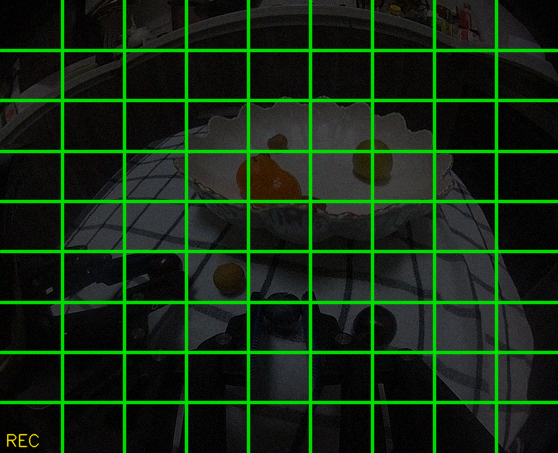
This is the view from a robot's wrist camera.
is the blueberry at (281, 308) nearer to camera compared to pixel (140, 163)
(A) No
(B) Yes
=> B
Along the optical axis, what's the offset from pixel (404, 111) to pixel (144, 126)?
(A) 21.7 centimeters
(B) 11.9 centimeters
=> A
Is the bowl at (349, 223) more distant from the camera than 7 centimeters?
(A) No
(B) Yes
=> B
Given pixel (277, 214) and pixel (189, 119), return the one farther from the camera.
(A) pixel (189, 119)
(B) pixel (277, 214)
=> A
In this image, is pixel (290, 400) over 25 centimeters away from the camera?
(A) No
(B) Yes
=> A
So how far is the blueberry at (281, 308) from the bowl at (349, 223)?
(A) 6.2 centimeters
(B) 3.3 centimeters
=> A
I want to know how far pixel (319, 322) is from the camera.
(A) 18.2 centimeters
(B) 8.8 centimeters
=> B
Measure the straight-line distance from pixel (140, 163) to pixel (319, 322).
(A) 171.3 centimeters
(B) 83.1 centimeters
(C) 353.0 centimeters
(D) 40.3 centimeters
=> D
